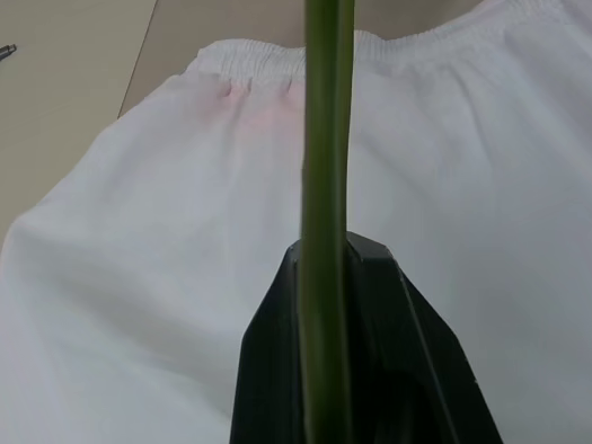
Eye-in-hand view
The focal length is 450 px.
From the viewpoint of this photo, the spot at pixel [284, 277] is 8 centimeters away.
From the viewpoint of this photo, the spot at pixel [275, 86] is 27 centimeters away.
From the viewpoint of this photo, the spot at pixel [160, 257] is 24 centimeters away.
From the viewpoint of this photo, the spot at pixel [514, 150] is 20 centimeters away.
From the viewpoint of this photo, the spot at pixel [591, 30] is 21 centimeters away.
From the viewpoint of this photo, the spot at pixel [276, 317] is 7 centimeters away.
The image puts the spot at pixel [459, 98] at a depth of 22 centimeters.
